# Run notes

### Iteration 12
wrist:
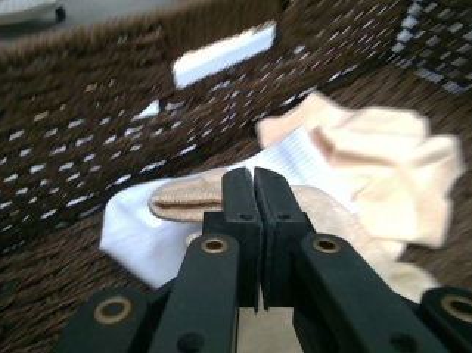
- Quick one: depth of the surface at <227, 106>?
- About 8.8 in.
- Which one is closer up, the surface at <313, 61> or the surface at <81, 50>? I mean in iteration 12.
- The surface at <81, 50>.

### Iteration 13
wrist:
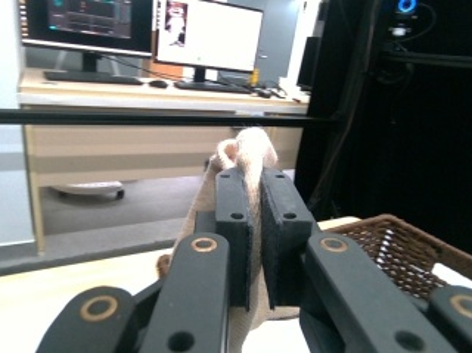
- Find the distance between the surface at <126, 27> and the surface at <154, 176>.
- About 30.8 in.
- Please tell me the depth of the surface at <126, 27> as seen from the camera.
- About 63.2 in.
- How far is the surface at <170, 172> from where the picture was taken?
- About 63.5 in.
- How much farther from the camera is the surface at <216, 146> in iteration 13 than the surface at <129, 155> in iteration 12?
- 58.0 in.
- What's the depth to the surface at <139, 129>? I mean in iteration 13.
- About 56.9 in.
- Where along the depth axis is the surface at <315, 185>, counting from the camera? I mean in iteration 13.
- About 71.1 in.
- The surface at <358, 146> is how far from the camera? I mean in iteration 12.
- About 8.3 in.
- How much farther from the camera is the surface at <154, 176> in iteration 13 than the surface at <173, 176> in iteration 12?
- 53.1 in.
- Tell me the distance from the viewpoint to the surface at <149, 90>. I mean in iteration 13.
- About 59.5 in.
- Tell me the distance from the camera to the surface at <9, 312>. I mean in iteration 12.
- About 6.6 in.
